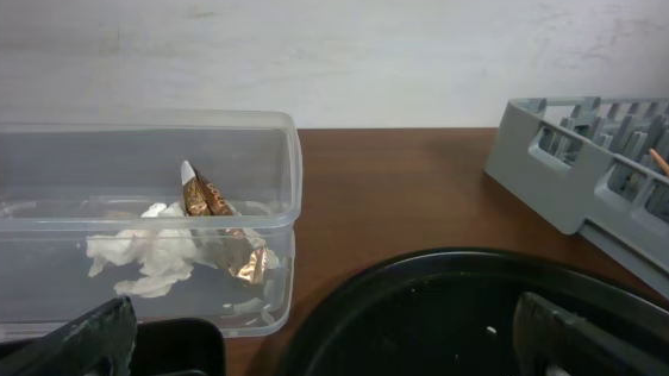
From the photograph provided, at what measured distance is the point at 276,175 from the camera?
417 millimetres

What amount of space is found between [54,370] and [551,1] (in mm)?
741

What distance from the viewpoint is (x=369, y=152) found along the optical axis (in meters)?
0.57

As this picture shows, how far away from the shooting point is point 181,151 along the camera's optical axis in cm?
39.4

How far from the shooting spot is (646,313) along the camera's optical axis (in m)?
0.33

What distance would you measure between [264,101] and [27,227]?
41.7 centimetres

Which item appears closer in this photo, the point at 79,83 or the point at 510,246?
the point at 510,246

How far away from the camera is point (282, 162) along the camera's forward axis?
0.39 metres

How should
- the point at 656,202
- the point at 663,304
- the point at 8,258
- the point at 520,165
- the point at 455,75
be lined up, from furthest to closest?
the point at 455,75, the point at 520,165, the point at 656,202, the point at 663,304, the point at 8,258

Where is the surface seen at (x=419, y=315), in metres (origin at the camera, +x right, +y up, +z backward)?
(0.068, -0.102, -0.310)

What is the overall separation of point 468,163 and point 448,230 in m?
0.18

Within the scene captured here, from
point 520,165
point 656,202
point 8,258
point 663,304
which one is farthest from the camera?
point 520,165

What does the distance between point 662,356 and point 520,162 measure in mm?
244

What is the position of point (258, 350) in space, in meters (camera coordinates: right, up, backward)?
(-0.054, -0.115, -0.274)

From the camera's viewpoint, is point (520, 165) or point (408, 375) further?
point (520, 165)

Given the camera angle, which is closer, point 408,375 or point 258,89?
point 408,375

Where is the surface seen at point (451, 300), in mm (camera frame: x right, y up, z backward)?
(98, -95, -328)

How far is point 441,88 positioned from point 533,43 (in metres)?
0.17

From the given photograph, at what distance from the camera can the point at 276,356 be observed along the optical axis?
27.2cm

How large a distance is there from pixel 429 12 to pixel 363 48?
0.364 ft

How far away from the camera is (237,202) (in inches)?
16.58

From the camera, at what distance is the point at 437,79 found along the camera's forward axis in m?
0.64

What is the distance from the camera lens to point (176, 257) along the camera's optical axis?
251mm
